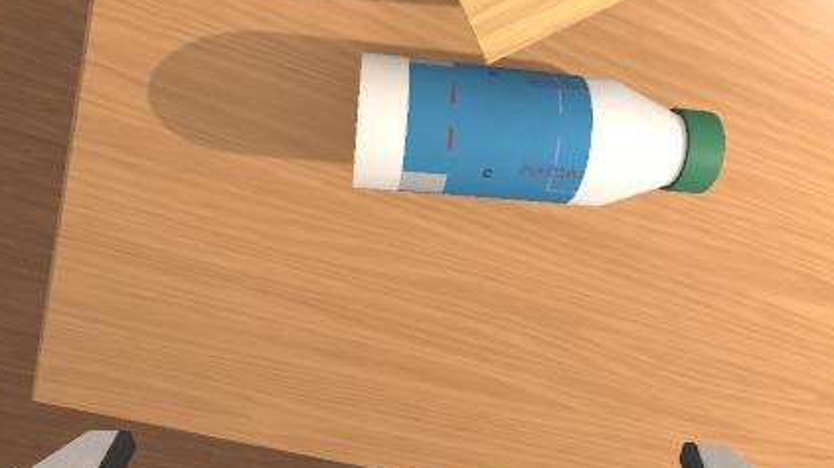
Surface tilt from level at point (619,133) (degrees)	33°
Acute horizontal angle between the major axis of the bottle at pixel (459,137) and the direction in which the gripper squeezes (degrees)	8°
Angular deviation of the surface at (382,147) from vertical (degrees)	86°
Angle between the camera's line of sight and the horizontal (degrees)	56°
